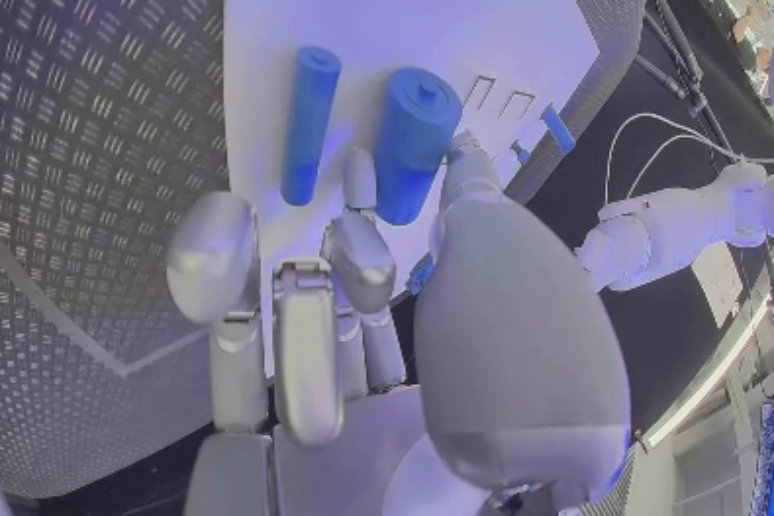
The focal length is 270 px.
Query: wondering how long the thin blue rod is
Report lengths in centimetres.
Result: Around 4.7 cm, longest side.
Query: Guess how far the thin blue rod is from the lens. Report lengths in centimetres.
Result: The depth is 7.7 cm.
